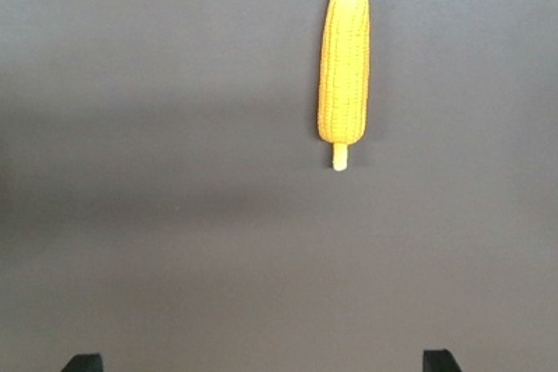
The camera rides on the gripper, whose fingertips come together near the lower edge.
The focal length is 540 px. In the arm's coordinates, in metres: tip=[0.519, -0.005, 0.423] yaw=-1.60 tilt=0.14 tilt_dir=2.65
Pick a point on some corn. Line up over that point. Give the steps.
Corn: pixel (340, 113)
Going straight down, the gripper lands at: (312, 121)
Gap right in the image ≈ 0.030 m
Gap up in the image ≈ 0.014 m
Image right, in the arm's axes = (cos(yaw), sin(yaw)) = (cos(-1.60), sin(-1.60)) = (-0.029, -1.000)
Image up, in the arm's axes = (-sin(yaw), cos(yaw)) = (1.000, -0.029)
Move = gap right × image right + gap up × image up = 0.030 × (-0.029, -1.000) + 0.014 × (1.000, -0.029) = (0.013, -0.030) m
New position = tip + move = (0.519, -0.005) + (0.013, -0.030) = (0.532, -0.035) m
Length of the move = √(0.013² + (-0.030)²) = 0.033 m
Already lined up (within 0.02 m)? 0.033 ≥ 0.02, so no
